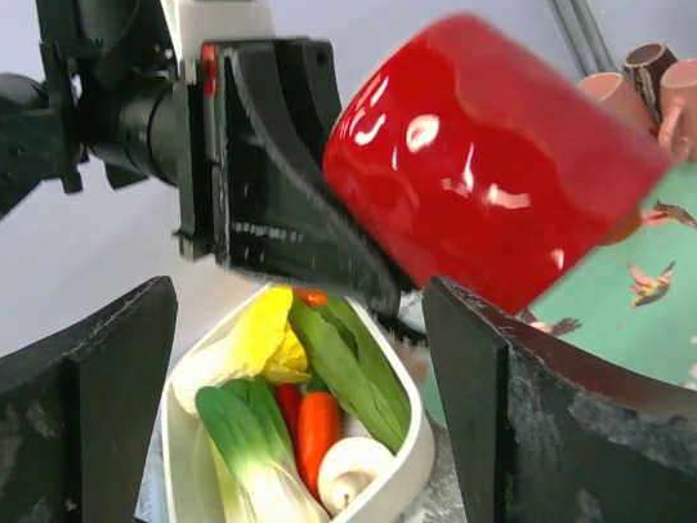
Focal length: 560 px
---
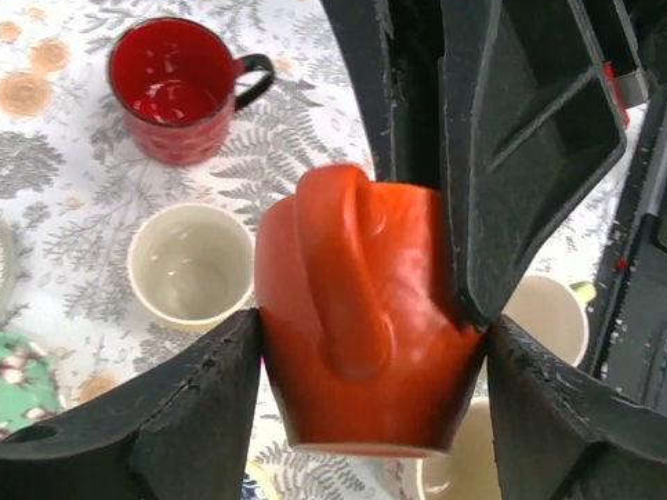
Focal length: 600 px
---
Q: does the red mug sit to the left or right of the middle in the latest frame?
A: Left
